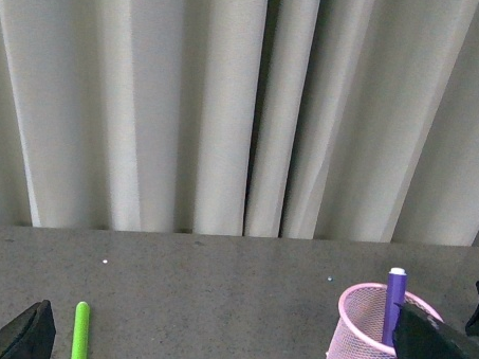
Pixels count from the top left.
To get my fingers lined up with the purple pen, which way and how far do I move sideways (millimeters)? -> right 192
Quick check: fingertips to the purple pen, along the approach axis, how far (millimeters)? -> 236
